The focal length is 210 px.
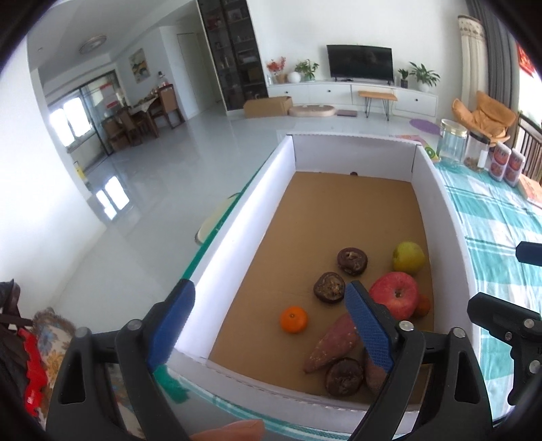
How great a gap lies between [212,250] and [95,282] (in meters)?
1.57

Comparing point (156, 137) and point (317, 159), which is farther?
point (156, 137)

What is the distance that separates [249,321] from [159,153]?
297.8cm

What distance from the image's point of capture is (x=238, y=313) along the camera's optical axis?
270 millimetres

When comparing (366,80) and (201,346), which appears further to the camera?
(366,80)

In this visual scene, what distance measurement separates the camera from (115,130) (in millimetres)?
3370

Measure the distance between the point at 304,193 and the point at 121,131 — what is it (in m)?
4.79

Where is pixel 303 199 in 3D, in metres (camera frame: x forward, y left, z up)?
(0.416, -0.071, 0.050)

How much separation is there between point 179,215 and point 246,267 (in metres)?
1.31

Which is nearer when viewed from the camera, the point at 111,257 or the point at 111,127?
the point at 111,257

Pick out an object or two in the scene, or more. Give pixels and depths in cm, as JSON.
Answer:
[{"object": "apple", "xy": [394, 294], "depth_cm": 19.7}]

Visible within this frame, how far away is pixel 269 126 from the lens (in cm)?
234.5

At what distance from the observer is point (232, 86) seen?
2.69 metres

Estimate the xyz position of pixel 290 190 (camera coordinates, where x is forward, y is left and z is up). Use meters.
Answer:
(0.444, -0.047, 0.073)

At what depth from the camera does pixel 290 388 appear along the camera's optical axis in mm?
187

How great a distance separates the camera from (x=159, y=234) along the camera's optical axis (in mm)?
1355

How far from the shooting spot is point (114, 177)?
2.41 meters

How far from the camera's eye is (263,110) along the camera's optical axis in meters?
2.52
